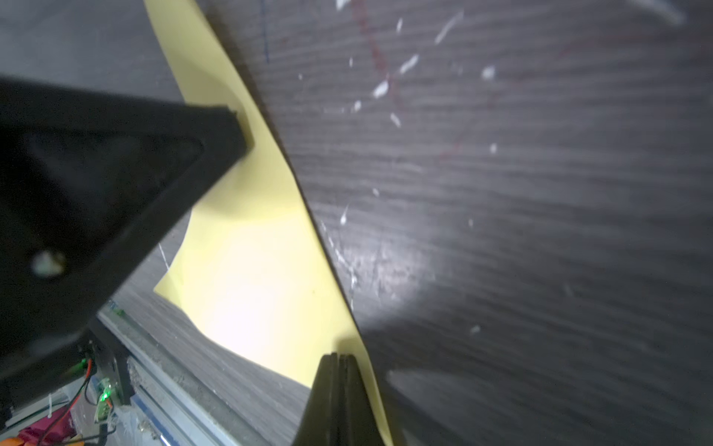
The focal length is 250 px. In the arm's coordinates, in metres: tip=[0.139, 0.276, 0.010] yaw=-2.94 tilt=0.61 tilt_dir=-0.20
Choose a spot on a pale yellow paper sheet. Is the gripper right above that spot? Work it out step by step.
Pale yellow paper sheet: pixel (251, 282)
Where the gripper would land: (348, 365)
Offset right in the picture ≈ -0.053 m
Offset up in the picture ≈ 0.019 m
Picture right, in the arm's axes = (cos(yaw), sin(yaw)) = (cos(-2.94), sin(-2.94)) = (-0.980, -0.200)
Picture up, in the arm's axes = (-sin(yaw), cos(yaw)) = (0.200, -0.980)
Move = offset right · picture right + offset up · picture up = -0.053 · (-0.980, -0.200) + 0.019 · (0.200, -0.980) = (0.056, -0.008) m
Target = tip + move = (0.139, 0.276) + (0.056, -0.008) = (0.195, 0.268) m
Distance to move = √(0.056² + (-0.008)²) = 0.057 m
Lined up (within 0.02 m)? 0.057 ≥ 0.02, so no
